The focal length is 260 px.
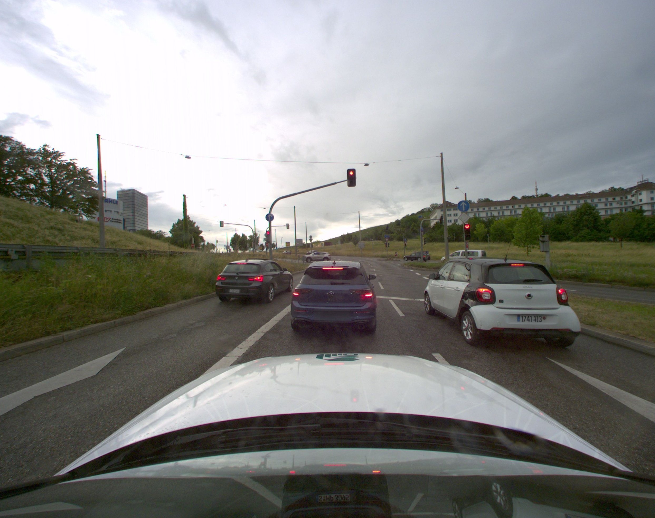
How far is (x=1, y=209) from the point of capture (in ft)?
78.7

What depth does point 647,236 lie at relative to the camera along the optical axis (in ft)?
181

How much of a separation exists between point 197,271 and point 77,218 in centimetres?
3531

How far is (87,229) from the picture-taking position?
98.1ft

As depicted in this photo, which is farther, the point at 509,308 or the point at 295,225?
the point at 295,225

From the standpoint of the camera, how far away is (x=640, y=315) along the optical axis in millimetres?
6141

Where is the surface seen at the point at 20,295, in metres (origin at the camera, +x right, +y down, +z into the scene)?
(-5.61, 0.66, 4.85)

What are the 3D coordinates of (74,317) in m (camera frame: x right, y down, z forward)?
(-5.20, 1.19, 5.42)

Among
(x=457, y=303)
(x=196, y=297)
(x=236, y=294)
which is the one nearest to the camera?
(x=457, y=303)

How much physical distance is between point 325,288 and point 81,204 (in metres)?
49.0

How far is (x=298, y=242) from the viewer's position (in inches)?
2327

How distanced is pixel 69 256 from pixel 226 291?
4615mm

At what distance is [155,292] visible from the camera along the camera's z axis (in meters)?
7.92

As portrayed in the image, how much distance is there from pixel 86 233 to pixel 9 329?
101ft

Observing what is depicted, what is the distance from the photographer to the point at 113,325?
5728 millimetres

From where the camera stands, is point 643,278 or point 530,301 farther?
point 643,278

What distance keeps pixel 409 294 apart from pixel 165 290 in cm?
879

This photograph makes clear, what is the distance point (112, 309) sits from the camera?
619cm

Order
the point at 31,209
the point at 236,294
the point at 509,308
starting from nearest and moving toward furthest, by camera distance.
1. the point at 509,308
2. the point at 236,294
3. the point at 31,209

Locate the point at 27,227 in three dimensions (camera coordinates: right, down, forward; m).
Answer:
(-25.03, -2.63, 22.05)

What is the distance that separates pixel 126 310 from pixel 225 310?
2256 mm

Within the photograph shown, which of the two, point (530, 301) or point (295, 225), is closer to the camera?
point (530, 301)

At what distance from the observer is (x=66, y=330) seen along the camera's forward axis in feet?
16.5
